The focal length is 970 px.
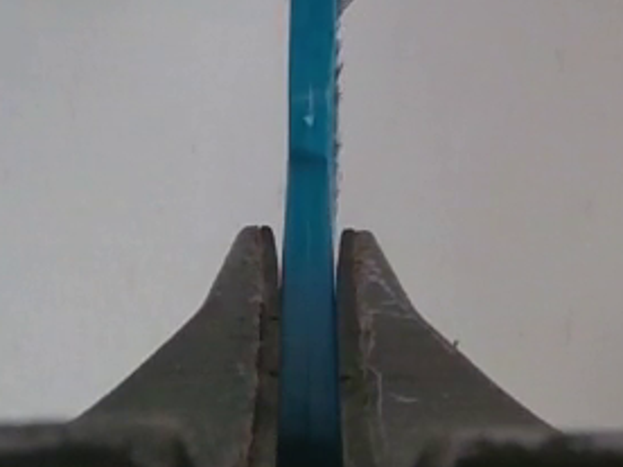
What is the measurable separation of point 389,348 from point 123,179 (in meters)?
0.360

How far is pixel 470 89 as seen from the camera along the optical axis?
1.750 feet

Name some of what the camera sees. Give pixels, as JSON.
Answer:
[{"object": "small blue brush", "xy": [314, 93]}]

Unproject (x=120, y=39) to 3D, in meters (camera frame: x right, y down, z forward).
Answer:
(-0.092, -0.094, 0.461)

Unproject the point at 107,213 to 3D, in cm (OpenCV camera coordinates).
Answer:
(-9.1, -1.0, 43.6)

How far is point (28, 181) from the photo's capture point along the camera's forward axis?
1.399ft

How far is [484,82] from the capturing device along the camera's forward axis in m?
0.538

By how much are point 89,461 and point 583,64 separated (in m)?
0.572

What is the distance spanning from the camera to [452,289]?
0.492 metres

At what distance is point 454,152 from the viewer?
51.7 centimetres

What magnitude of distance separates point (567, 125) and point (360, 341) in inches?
18.96

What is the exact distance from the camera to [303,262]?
0.121 metres

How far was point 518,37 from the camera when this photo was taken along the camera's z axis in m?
0.557

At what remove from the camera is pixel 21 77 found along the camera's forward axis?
438mm

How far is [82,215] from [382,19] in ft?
0.657
